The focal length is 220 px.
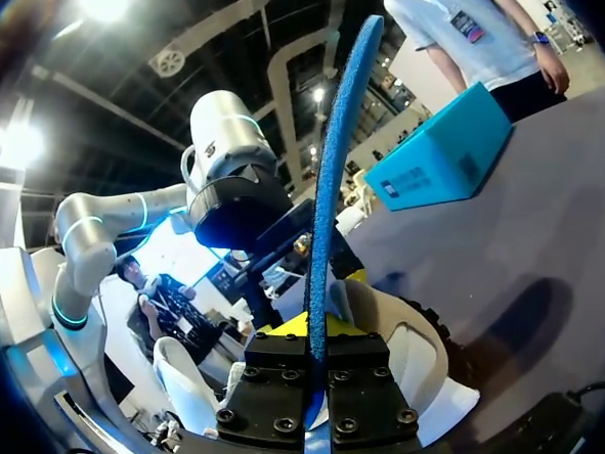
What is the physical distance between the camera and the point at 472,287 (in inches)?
6.22

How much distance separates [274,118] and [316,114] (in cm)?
183.4

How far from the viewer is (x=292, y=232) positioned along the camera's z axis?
0.198 meters

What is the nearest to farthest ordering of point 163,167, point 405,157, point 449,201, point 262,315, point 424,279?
point 262,315
point 424,279
point 449,201
point 405,157
point 163,167

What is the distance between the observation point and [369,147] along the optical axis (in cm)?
699.7

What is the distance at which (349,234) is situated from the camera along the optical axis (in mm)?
842

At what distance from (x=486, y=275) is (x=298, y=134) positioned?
8511 mm

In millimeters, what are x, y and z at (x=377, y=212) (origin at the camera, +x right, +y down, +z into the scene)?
(284, -58, 786)

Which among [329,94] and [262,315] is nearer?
[262,315]

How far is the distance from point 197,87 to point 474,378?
5.928 metres

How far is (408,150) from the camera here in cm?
35.2

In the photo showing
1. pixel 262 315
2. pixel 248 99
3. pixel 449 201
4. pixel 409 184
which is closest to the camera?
pixel 262 315

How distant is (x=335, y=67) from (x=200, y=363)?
27.031 feet

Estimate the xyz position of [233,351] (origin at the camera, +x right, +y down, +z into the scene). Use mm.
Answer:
(-513, 889, 1317)

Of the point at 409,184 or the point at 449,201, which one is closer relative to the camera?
the point at 449,201

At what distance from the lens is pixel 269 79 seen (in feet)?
16.768

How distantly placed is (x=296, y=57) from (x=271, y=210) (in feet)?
22.285

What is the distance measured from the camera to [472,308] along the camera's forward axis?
140mm

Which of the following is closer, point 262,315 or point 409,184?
point 262,315

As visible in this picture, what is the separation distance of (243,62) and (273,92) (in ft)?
5.256

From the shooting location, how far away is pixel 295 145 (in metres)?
7.988

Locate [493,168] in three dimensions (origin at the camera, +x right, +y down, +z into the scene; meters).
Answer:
(0.355, -0.116, 0.273)

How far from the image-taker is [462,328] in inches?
5.23
